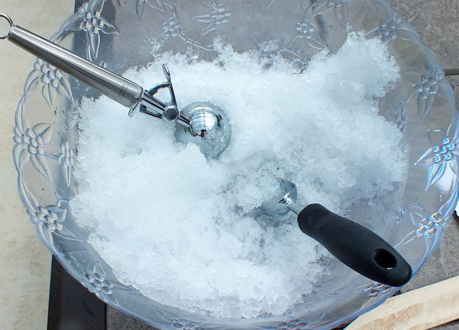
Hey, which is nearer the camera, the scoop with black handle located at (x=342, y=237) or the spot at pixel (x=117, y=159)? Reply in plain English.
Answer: The scoop with black handle located at (x=342, y=237) is closer.
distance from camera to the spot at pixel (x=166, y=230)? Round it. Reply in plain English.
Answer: Roughly 68 cm from the viewpoint.
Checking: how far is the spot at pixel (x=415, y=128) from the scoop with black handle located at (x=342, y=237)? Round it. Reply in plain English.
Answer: Around 20 cm, point to point.
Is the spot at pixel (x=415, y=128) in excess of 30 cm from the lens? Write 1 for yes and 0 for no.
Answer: 1
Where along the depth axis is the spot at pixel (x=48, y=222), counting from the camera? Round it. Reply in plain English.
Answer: It's roughly 66 cm from the lens.
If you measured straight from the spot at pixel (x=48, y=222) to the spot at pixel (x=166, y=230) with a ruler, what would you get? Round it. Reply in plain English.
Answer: Looks like 12 cm.
